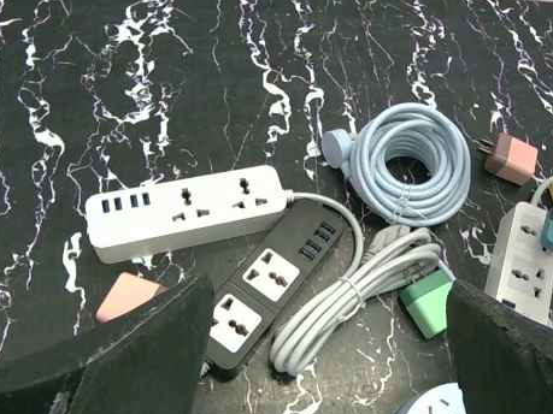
which way would the white power strip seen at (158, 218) have to go, left or right, to be in the middle of the frame horizontally? right
Right or left — which way should the gripper go to back away from the green adapter? left
Ignoring horizontal offset, is the white power strip down or up from the green adapter in the frame? up
